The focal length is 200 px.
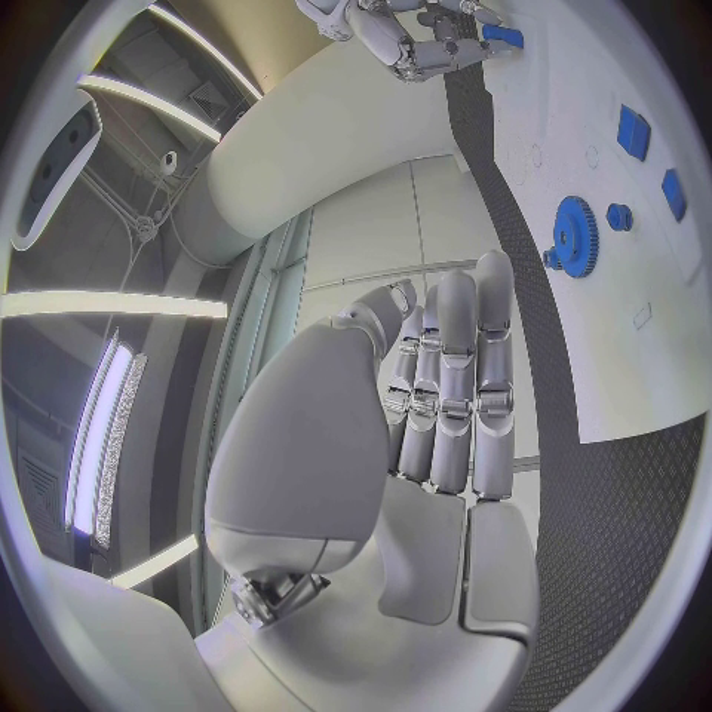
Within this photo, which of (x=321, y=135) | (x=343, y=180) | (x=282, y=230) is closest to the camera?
(x=321, y=135)

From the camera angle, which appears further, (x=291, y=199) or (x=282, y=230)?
(x=282, y=230)

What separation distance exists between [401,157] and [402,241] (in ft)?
1.641

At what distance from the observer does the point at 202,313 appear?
110.3 centimetres

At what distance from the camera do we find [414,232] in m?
1.121

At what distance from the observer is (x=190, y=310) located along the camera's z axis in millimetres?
1029

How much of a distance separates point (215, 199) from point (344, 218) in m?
0.990

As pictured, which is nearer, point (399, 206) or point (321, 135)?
point (321, 135)

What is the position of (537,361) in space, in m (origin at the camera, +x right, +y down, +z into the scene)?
(0.278, 0.004, 0.241)

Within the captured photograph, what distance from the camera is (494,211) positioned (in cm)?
29.8

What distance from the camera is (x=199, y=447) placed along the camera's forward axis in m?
1.158

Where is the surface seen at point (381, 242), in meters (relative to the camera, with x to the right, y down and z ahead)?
(0.146, -0.584, 1.193)

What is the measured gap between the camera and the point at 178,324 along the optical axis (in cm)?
126.4

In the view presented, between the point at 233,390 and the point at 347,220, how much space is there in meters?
1.432

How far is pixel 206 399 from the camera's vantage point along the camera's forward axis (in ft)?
4.120

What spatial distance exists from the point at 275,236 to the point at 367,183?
1.184m

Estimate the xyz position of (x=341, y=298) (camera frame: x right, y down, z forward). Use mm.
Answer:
(-102, -287, 1199)

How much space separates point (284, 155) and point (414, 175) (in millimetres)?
917

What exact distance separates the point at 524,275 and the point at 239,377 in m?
1.880

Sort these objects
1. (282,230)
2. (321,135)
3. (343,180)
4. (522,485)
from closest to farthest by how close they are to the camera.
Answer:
(522,485), (321,135), (343,180), (282,230)

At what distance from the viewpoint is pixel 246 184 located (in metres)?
1.077

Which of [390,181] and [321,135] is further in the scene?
[390,181]

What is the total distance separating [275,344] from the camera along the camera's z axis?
1721mm
